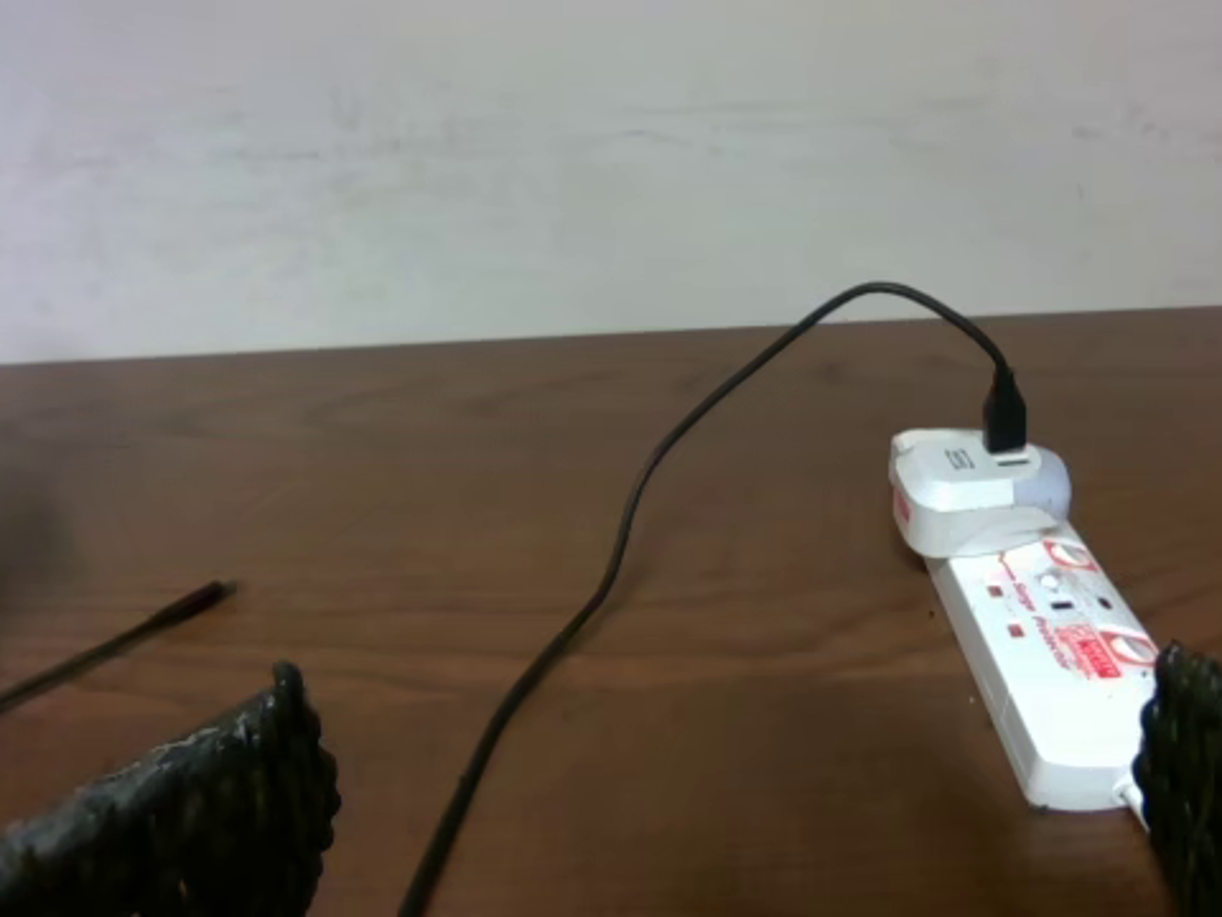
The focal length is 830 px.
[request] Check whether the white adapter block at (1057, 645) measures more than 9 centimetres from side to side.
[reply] No.
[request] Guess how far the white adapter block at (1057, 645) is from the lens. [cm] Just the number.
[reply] 29.6
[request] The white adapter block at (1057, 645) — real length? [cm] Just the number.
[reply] 10.4
